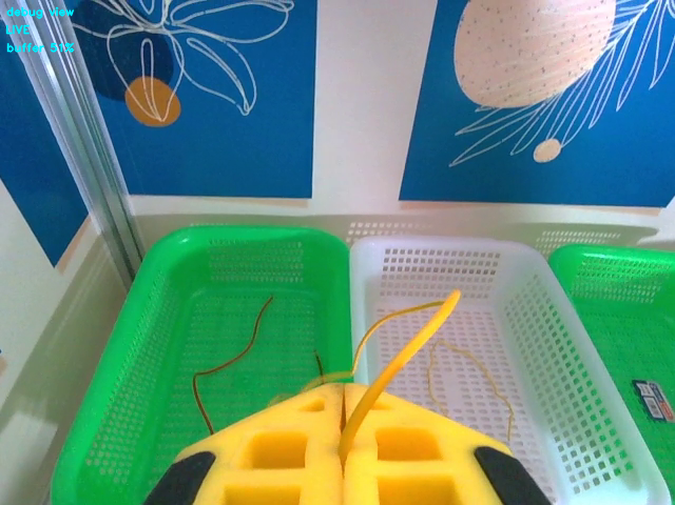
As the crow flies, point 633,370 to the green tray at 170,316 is 0.623 m.
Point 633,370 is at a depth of 0.554 m.
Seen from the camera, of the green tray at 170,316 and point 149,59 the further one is the green tray at 170,316.
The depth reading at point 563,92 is 0.496 m.
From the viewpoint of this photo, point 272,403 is 0.489 m away.
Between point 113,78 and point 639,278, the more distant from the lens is point 639,278.
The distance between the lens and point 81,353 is 0.519 m.
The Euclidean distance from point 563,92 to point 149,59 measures 0.479 m.
